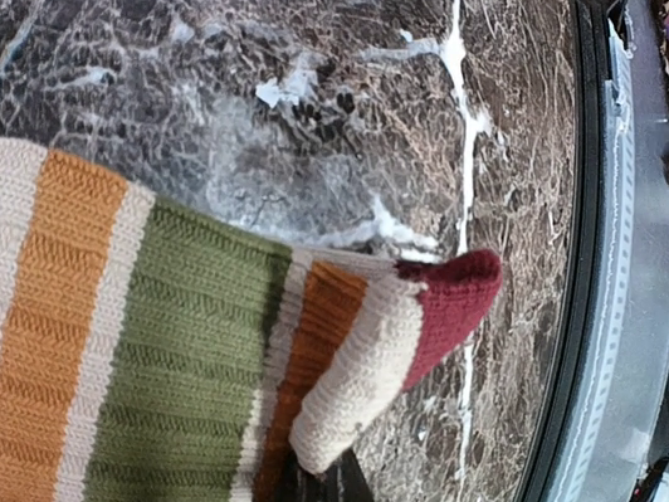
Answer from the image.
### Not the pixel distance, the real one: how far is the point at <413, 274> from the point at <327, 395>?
About 2.8cm

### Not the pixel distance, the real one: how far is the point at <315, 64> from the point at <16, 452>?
About 10.6cm

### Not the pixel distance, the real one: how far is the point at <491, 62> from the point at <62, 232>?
About 15.5cm

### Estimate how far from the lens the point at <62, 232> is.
About 6.1cm

